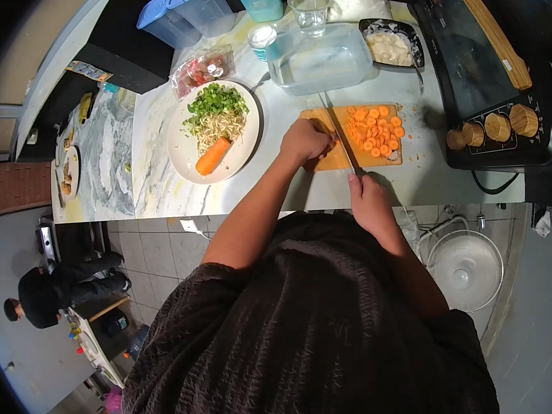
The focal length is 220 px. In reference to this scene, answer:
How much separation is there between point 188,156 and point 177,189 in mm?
92

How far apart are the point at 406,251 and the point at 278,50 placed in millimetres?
481

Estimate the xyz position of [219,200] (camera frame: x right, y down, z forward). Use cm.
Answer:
(-13.6, -1.7, 51.3)

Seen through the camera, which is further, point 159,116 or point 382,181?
point 159,116

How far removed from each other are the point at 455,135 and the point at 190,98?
2.008ft

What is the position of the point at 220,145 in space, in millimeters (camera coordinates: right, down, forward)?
(-123, -135, 458)

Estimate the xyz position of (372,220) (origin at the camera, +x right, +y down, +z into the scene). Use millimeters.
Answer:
(158, 22, 335)

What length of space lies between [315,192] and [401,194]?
0.189 m

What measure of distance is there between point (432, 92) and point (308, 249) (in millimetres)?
460

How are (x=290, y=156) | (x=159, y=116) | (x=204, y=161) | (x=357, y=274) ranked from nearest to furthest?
(x=357, y=274) → (x=290, y=156) → (x=204, y=161) → (x=159, y=116)

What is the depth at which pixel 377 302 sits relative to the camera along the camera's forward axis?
0.705ft

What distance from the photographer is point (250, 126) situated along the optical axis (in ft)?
1.511

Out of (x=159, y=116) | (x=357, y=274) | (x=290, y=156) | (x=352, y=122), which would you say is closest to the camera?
(x=357, y=274)

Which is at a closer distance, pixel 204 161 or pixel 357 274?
pixel 357 274

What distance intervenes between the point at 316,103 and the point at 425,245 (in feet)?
4.171

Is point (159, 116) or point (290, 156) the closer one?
point (290, 156)

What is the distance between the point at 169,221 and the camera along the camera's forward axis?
65.84 inches

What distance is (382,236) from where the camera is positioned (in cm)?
32.3

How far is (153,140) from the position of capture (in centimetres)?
54.7

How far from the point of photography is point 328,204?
18.05 inches

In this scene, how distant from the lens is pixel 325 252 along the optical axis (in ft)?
1.035

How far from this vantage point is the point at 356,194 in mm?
366

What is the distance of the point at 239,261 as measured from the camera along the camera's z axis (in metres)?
0.312
